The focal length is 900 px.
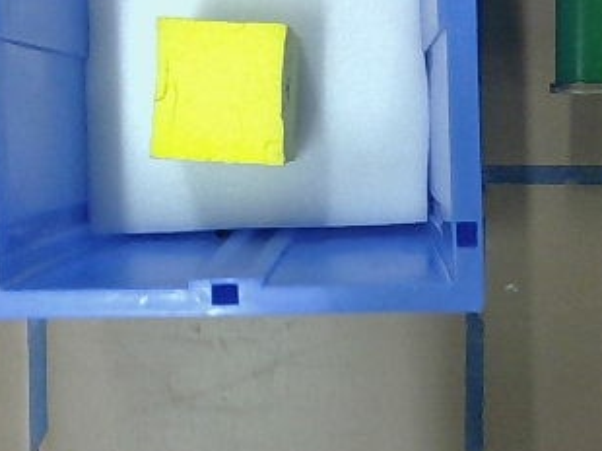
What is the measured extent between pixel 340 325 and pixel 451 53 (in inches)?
8.02

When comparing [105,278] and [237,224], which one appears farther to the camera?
[237,224]

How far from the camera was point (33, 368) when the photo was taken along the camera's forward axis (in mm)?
520

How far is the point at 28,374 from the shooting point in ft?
1.708

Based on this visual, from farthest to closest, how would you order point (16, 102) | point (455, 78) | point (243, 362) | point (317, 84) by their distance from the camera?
point (243, 362)
point (317, 84)
point (16, 102)
point (455, 78)

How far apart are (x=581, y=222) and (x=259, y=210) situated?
0.175 meters

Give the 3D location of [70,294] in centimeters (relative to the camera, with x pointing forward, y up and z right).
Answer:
(36.9, -2.7, -9.2)

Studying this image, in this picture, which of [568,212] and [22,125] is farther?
[568,212]

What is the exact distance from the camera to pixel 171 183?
0.462 metres

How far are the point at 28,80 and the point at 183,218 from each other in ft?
0.353

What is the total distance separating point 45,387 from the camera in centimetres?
52.1

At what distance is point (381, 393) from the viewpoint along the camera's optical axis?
19.79 inches

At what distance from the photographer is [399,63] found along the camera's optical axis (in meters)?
0.444

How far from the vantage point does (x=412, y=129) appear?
44.7 cm

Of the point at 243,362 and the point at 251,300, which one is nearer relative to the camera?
the point at 251,300

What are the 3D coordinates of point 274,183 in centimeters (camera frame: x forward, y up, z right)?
(45.7, 2.1, -1.3)

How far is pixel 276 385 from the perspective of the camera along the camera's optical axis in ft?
1.666

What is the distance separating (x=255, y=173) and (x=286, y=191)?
1.8 centimetres

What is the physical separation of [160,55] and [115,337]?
184 millimetres

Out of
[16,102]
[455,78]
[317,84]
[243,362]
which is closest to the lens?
[455,78]

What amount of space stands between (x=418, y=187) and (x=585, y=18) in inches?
4.55

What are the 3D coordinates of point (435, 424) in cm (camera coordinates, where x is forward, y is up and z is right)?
(50.2, -11.0, 7.5)

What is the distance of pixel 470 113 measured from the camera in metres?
0.343
